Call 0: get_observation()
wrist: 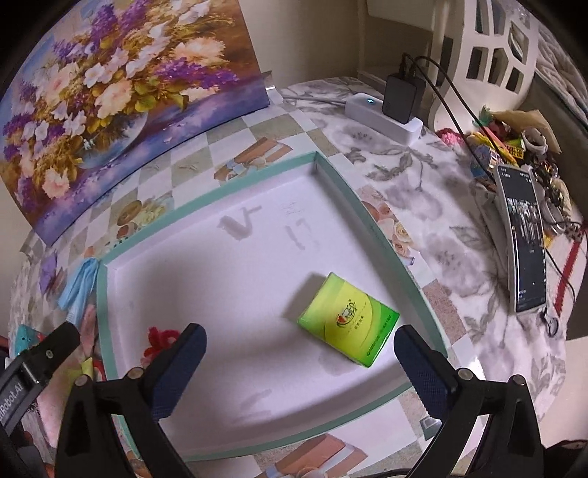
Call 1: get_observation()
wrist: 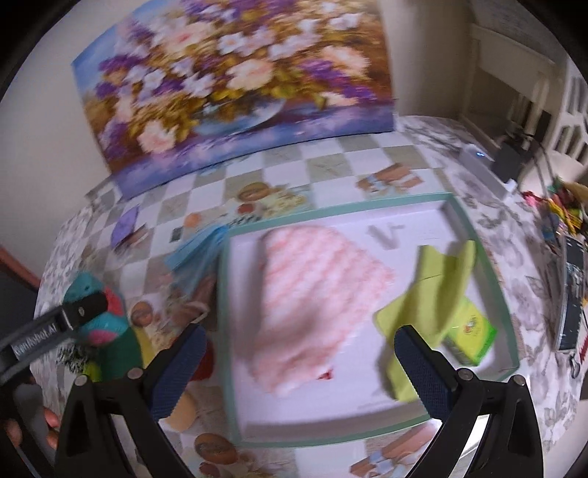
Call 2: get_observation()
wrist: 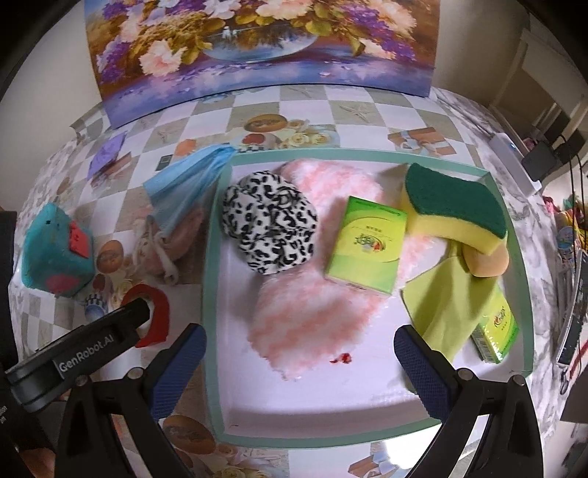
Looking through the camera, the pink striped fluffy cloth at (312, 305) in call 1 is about 20 centimeters away.
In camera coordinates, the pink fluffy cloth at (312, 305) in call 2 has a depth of 14 centimeters.
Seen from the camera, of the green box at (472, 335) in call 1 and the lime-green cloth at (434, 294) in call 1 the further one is the lime-green cloth.
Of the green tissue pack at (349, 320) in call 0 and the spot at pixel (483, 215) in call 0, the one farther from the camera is the spot at pixel (483, 215) in call 0.
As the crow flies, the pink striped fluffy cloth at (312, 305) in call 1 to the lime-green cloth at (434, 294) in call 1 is 13 centimeters.
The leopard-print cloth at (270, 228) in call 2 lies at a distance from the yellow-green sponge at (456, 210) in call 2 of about 14 centimeters.
